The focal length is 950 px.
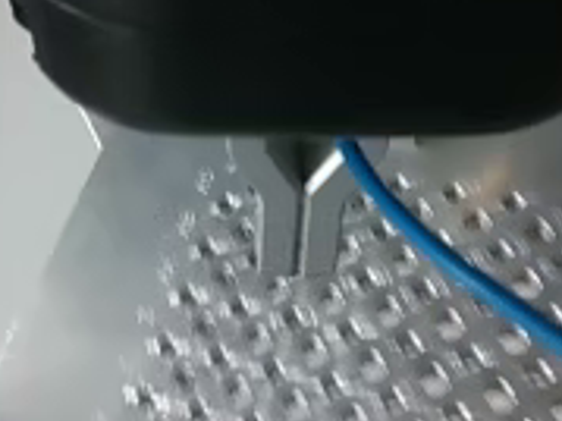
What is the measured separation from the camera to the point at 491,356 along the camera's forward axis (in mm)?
304

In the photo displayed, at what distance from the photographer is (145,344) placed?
1.083 feet

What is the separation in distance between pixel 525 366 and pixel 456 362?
0.021m

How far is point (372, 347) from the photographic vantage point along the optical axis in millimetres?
313

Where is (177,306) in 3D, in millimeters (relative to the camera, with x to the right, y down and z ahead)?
(-37, 34, 336)

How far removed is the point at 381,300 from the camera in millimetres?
321

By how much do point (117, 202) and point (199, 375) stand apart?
0.271ft

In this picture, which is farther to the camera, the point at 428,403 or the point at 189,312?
the point at 189,312

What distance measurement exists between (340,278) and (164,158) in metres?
0.090

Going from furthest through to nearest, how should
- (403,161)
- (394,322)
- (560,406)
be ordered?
1. (403,161)
2. (394,322)
3. (560,406)

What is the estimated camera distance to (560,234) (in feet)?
1.051

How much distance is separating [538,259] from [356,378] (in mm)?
71

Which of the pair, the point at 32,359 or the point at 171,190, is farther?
the point at 171,190

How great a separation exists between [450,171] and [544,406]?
0.090 meters

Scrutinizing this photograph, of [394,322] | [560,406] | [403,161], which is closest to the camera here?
[560,406]

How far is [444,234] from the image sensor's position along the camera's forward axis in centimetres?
32.9

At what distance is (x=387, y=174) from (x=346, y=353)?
0.231 feet

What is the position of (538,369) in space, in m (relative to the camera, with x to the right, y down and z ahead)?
(0.079, 0.049, 0.299)

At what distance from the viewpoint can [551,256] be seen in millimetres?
317

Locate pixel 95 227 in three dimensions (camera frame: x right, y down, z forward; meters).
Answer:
(-0.071, 0.007, 0.362)

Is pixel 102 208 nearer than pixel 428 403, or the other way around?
pixel 428 403

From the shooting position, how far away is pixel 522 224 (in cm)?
32.5

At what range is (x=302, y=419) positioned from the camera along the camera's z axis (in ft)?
1.000
